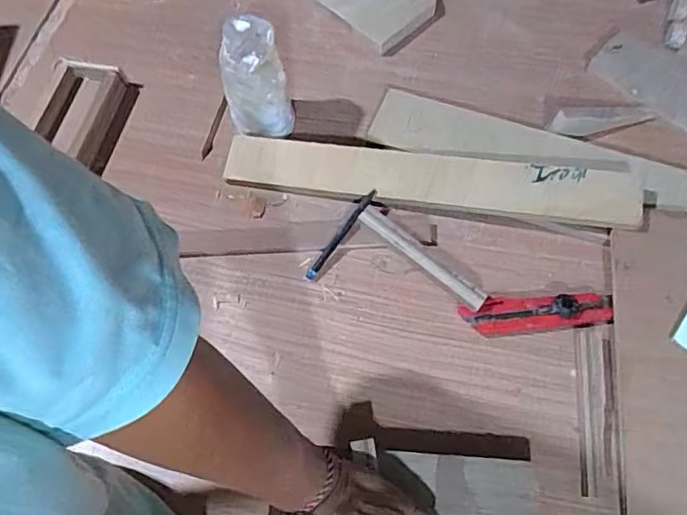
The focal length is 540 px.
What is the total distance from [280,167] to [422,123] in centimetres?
15.3

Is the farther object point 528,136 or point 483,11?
point 483,11

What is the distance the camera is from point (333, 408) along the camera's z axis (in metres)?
0.464

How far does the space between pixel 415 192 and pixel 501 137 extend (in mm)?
112

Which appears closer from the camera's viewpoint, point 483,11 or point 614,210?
point 614,210

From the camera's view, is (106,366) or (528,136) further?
(528,136)

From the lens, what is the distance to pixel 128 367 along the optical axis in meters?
0.214

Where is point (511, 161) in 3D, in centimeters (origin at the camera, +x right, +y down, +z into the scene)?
(16.3, -9.2, 52.2)

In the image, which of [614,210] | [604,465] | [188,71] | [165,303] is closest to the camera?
[165,303]

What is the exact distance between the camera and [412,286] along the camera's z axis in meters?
0.506

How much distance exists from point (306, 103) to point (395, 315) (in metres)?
0.261

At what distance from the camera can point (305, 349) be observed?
488 millimetres

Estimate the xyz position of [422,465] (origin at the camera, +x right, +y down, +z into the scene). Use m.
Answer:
(0.062, 0.164, 0.418)

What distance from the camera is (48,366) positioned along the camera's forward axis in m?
0.188

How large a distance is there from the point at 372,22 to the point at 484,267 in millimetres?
324

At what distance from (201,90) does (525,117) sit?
1.172 feet

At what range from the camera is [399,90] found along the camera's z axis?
1.979ft

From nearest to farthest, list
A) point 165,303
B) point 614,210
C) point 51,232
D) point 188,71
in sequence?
point 51,232 < point 165,303 < point 614,210 < point 188,71

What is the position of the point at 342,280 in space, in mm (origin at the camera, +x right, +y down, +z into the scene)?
(0, 22, 513)

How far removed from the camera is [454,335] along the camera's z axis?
483mm

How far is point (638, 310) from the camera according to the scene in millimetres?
466

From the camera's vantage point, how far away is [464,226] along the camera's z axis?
531 millimetres

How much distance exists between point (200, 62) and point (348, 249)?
29.8 centimetres
